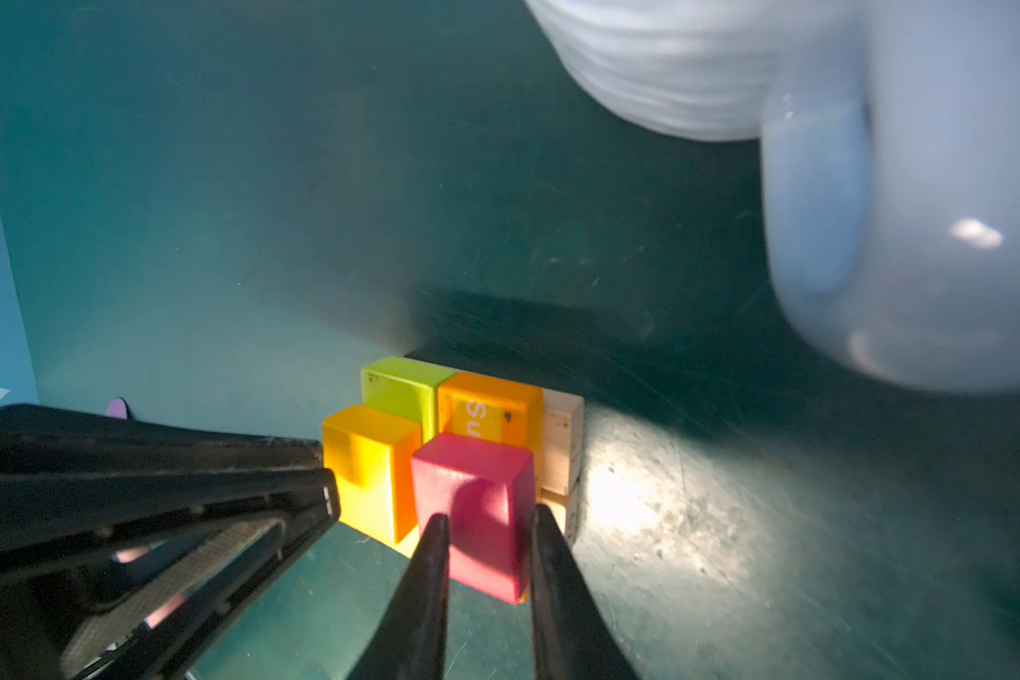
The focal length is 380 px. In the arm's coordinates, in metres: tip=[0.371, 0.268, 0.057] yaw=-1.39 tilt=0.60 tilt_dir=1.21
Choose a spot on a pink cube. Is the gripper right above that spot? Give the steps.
Pink cube: pixel (479, 488)
Spot straight below the gripper: (474, 530)
Gap right in the picture ≈ 0.003 m
Gap up in the picture ≈ 0.014 m
Picture right, in the arm's axes = (cos(yaw), sin(yaw)) = (cos(-1.39), sin(-1.39)) = (0.180, -0.984)
Picture up, in the arm's axes = (-sin(yaw), cos(yaw)) = (0.984, 0.180)
Move = gap right × picture right + gap up × picture up = 0.003 × (0.180, -0.984) + 0.014 × (0.984, 0.180) = (0.014, 0.000) m
Target = tip + move = (0.371, 0.268) + (0.014, 0.000) = (0.385, 0.268) m
Length of the move = √(0.014² + 0.000²) = 0.014 m
Lined up (within 0.02 m)? 0.014 < 0.02, so yes
